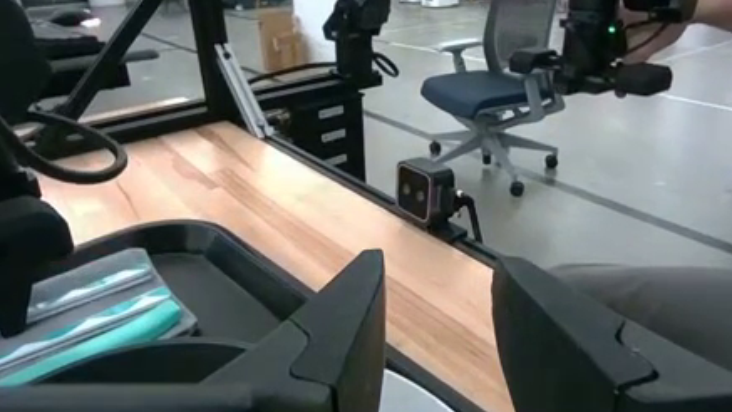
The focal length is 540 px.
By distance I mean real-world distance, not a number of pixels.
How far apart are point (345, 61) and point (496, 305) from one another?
3.042ft

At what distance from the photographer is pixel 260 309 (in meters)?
0.40

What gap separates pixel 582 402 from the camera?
6.7cm

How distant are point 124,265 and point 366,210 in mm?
219

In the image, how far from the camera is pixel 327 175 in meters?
0.62

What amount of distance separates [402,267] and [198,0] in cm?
55.7

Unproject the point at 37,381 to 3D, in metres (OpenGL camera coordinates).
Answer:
(-0.182, -0.097, -0.311)

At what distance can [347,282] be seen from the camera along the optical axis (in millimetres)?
90

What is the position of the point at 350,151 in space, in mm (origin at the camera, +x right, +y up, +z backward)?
(-26, 101, -1001)

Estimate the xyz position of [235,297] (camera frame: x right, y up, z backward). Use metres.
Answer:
(-0.098, -0.068, -0.416)

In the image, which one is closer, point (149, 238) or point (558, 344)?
point (558, 344)

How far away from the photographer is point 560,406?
0.07 m

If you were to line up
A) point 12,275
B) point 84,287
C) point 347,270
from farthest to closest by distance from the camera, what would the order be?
1. point 84,287
2. point 12,275
3. point 347,270

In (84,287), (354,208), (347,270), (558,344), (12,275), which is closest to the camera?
(558,344)

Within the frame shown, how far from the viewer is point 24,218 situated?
296 millimetres

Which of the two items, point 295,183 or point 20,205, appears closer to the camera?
point 20,205

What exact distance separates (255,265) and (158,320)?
8.8cm

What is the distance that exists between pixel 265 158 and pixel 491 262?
14.06 inches

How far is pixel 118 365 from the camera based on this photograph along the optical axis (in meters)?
0.32

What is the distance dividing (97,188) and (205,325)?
1.097 ft

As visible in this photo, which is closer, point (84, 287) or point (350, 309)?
point (350, 309)

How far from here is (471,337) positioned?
1.163 ft

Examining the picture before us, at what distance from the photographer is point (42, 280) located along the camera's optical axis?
420 mm
